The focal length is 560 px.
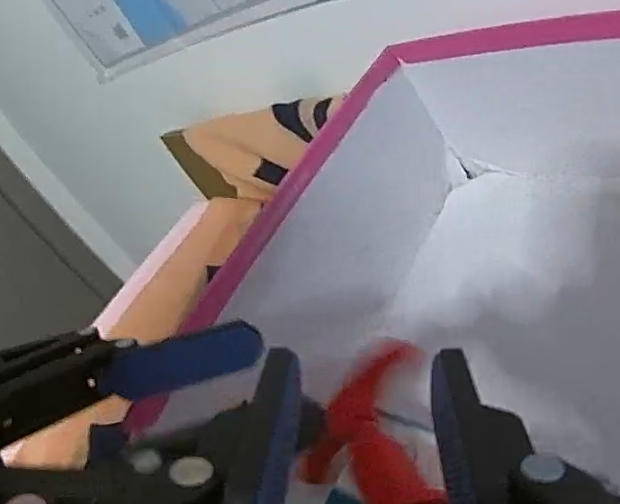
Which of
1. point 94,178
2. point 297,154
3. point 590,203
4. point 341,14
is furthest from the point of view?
point 94,178

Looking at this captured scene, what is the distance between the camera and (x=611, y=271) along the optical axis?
24.1 centimetres

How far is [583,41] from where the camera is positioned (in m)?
0.217

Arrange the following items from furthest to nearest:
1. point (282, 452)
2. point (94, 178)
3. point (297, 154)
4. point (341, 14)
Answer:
point (94, 178)
point (297, 154)
point (341, 14)
point (282, 452)

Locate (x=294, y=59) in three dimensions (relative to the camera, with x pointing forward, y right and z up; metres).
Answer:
(0.436, -0.014, 0.157)

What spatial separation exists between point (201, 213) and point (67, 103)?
481 mm

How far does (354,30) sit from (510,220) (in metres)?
0.178

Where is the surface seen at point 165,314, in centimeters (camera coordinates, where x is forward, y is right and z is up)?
(45.3, -12.2, -5.2)

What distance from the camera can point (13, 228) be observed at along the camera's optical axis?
1.290 metres

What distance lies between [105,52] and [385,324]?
1.705 ft

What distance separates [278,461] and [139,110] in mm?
681

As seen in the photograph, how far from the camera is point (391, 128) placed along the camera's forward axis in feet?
0.983

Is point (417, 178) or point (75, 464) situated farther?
point (75, 464)

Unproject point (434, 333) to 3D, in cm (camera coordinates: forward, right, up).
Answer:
(28.4, 6.5, -4.3)

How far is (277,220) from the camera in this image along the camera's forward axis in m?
0.256

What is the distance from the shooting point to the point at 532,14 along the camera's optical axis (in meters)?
0.274

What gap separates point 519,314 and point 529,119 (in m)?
0.106

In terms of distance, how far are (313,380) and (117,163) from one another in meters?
0.754

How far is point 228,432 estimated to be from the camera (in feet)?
0.306

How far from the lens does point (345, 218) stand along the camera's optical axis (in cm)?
28.5

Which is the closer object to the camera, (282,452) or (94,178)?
(282,452)

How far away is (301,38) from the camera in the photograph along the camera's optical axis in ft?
1.344

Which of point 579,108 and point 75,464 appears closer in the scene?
point 579,108
